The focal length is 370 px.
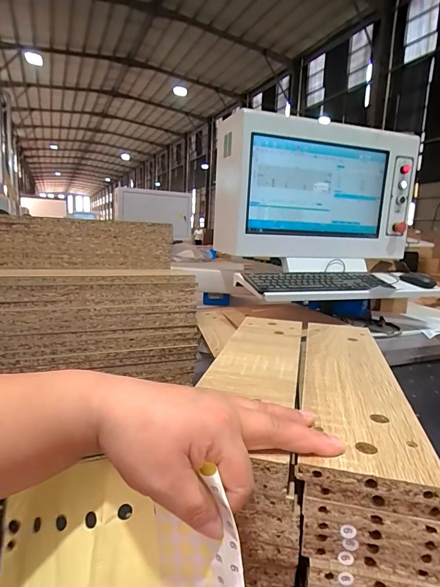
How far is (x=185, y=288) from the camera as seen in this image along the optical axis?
2.031 feet

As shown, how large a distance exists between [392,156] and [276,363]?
95.8 centimetres

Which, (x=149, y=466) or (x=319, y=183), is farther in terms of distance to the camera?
(x=319, y=183)

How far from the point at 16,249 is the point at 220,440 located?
517 mm

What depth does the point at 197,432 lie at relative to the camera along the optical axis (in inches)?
8.34

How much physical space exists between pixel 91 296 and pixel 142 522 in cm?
38.2

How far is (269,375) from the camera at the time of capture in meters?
0.372

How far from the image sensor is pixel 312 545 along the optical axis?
9.84 inches

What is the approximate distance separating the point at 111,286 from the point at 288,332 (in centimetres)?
27.8

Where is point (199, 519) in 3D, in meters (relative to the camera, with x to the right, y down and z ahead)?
(-0.012, 0.131, 0.214)

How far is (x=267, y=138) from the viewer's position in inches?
38.38

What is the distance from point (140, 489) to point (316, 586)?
0.147 metres

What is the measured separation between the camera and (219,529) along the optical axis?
0.724 feet

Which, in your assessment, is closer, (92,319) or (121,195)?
(92,319)

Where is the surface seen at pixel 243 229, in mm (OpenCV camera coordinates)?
(65, -179, 1035)

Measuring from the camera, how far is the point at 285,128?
999 millimetres

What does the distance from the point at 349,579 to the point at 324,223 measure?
98.6 centimetres

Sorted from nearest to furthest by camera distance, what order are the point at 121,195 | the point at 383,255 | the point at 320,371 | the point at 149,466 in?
the point at 149,466 < the point at 320,371 < the point at 383,255 < the point at 121,195

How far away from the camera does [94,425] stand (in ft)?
0.697

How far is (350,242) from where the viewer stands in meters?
1.152

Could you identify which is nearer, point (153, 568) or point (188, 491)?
point (188, 491)

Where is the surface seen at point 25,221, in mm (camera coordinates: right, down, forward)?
(-310, -115, 590)

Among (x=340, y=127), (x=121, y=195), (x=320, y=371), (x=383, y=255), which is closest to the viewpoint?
(x=320, y=371)
